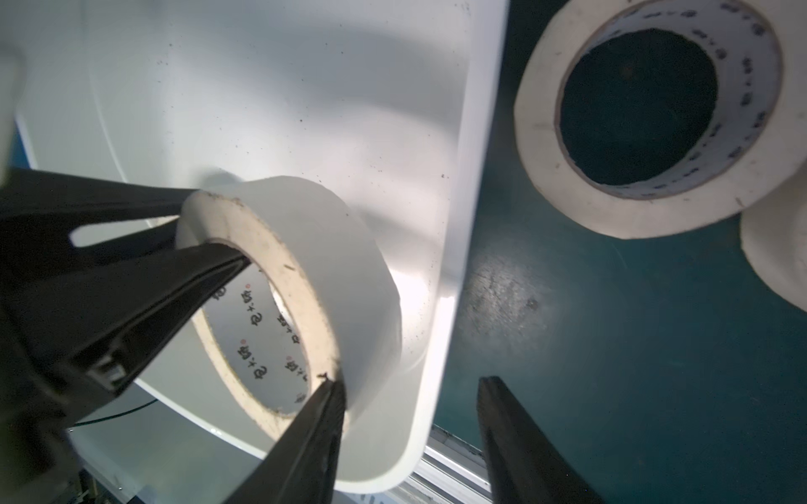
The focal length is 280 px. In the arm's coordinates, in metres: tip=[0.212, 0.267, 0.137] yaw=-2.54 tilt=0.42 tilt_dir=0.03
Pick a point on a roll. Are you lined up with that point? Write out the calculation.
Roll: pixel (634, 207)
Going straight down, the gripper lands at: (433, 340)
Error right in the image ≈ 0.086 m
Error up in the image ≈ 0.056 m
Image right, in the arm's axes = (cos(yaw), sin(yaw)) = (cos(-2.54), sin(-2.54)) = (-0.824, -0.566)
Image up, in the arm's axes = (-sin(yaw), cos(yaw)) = (0.566, -0.824)
Move = error right * image right + error up * image up = 0.086 * (-0.824, -0.566) + 0.056 * (0.566, -0.824) = (-0.039, -0.095) m
Goal = tip + move = (0.212, 0.267) + (-0.039, -0.095) = (0.173, 0.172) m
Distance to move = sqrt((-0.039)^2 + (-0.095)^2) = 0.103 m
Lined up (within 0.02 m)? 0.103 >= 0.02, so no
